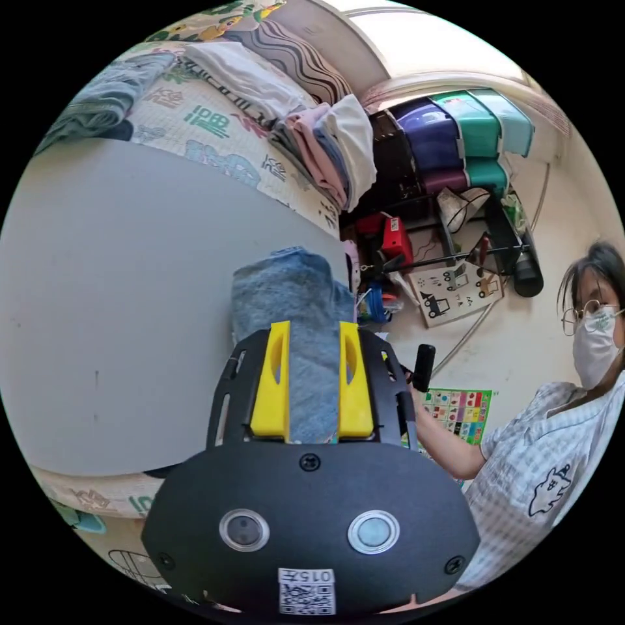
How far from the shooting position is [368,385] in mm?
78

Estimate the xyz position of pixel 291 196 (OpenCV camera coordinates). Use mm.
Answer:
(-54, -298, 392)

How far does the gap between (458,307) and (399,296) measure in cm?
45.8

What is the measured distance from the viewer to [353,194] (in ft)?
1.78

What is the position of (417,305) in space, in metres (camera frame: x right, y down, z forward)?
(0.724, -0.090, 1.160)

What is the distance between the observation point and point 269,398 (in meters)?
0.07

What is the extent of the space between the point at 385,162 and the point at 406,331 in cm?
120.8

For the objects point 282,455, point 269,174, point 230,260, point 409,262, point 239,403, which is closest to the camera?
point 282,455

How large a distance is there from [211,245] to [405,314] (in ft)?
4.65

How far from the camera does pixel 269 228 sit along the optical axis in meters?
0.32

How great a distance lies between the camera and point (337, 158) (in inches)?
16.46

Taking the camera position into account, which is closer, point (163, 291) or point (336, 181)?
point (163, 291)

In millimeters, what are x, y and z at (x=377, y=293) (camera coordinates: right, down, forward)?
(428, -161, 1177)

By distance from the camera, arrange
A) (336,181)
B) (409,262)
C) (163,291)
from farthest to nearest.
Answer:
(409,262) → (336,181) → (163,291)

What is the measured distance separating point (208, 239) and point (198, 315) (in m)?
0.11

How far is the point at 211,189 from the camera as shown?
228 mm

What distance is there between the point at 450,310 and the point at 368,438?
144.5 centimetres

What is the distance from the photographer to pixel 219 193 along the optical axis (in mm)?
240

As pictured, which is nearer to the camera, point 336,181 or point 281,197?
point 281,197

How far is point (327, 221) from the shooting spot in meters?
0.52

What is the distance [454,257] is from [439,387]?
2.983 ft

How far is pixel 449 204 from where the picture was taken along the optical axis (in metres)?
0.85

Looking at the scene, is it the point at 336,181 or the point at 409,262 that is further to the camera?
the point at 409,262
